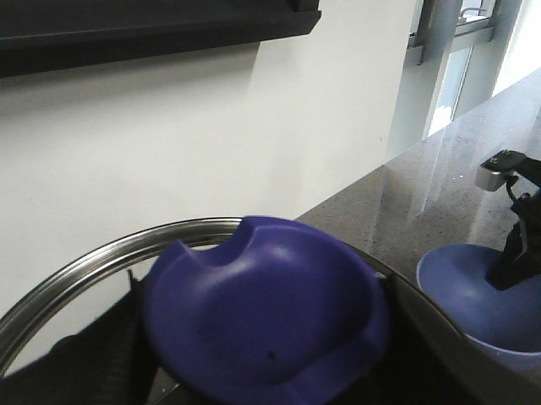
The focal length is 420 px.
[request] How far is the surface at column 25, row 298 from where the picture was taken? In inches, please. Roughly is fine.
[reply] 6 in, roughly.
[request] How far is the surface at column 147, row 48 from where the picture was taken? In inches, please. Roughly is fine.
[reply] 11 in, roughly.
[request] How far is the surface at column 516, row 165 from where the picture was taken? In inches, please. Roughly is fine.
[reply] 17 in, roughly.
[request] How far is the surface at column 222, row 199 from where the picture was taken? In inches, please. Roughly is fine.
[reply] 20 in, roughly.
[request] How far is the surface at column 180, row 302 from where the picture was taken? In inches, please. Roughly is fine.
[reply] 4 in, roughly.
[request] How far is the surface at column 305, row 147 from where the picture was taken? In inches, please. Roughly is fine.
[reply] 24 in, roughly.
